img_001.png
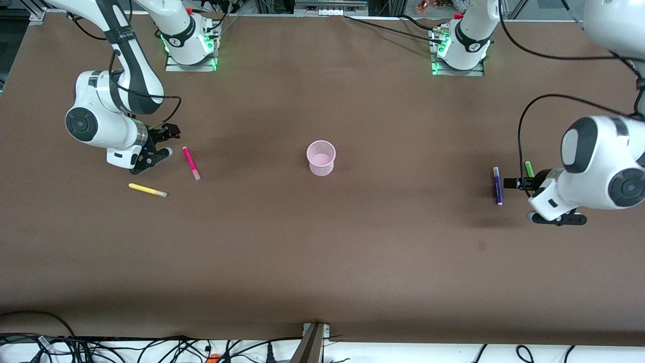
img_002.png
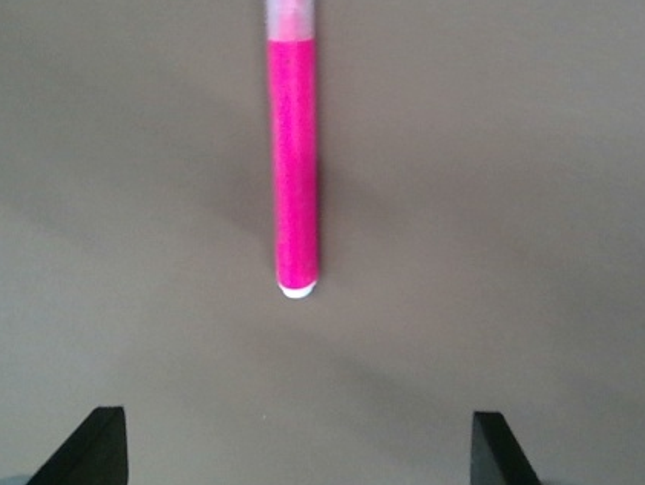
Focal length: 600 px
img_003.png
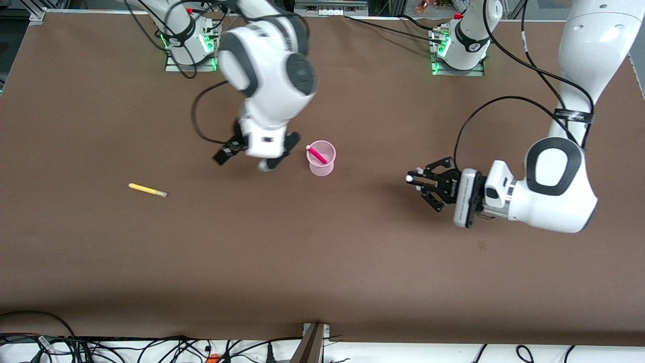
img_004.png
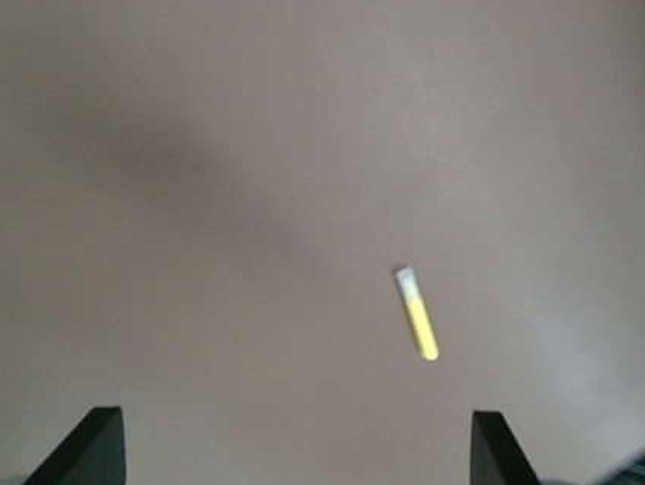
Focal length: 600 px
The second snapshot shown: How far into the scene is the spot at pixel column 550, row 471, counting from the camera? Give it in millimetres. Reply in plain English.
Close to 255 millimetres.
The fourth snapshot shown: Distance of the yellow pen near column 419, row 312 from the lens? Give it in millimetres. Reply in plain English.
It's about 597 millimetres away.
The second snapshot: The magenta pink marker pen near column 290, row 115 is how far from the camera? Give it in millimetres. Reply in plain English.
200 millimetres from the camera.
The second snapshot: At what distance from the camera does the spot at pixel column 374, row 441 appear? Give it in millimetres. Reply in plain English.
Close to 268 millimetres.
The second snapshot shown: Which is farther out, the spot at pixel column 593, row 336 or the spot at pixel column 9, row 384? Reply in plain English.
The spot at pixel column 9, row 384 is deeper.
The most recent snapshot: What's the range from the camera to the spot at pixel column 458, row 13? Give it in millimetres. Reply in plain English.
About 426 millimetres.
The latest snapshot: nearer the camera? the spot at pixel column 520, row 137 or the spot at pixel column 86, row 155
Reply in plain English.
It's the spot at pixel column 86, row 155.
